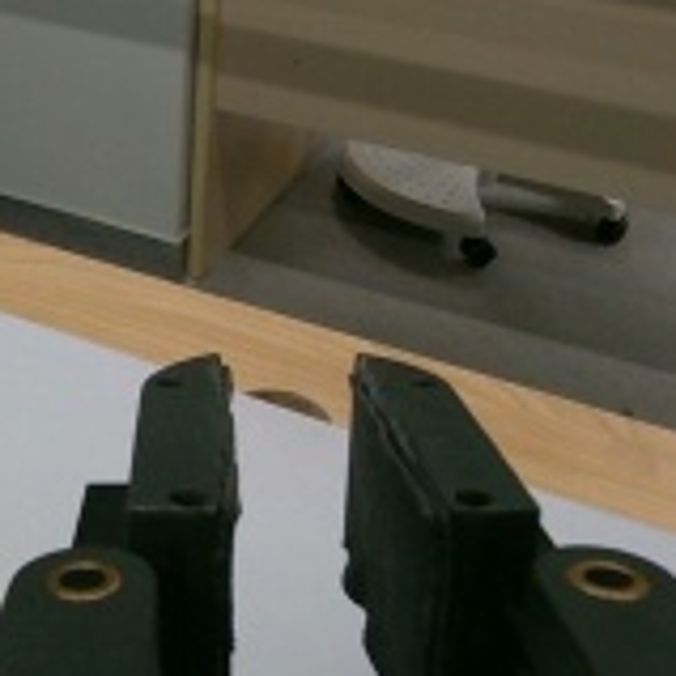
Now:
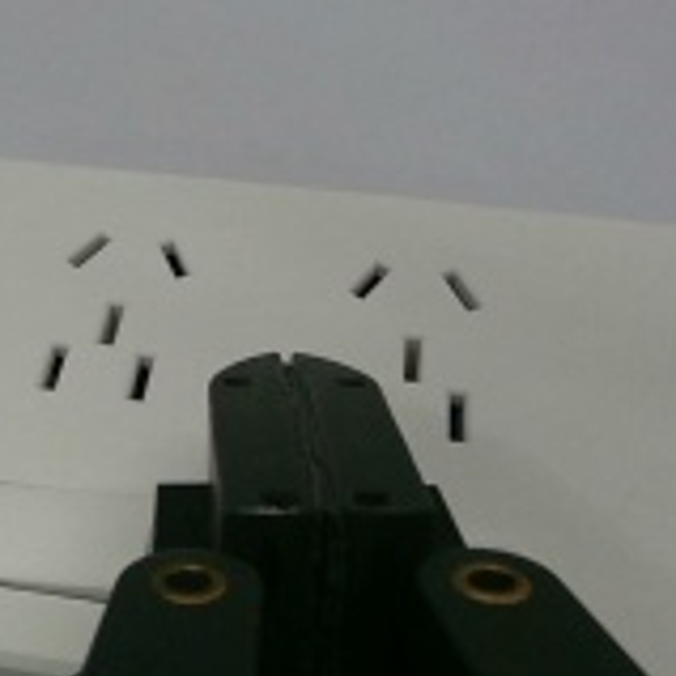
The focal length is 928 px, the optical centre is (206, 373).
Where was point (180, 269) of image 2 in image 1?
out of view
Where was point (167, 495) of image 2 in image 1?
on the gripper
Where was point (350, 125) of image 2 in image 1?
hidden
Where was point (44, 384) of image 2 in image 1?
out of view
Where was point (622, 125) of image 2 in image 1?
[248, 586]
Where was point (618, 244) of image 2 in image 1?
out of view
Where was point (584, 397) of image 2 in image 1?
out of view
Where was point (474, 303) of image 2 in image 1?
out of view
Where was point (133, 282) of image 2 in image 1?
out of view
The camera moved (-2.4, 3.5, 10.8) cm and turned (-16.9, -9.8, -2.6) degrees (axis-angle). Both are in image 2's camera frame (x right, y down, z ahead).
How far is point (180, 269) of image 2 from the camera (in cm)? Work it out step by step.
In image 1: out of view, so can't triangulate
Depth ≈ 14.4 cm
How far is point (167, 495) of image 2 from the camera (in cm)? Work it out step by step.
In image 1: it moves with the camera, so can't triangulate
Depth ≈ 9.4 cm
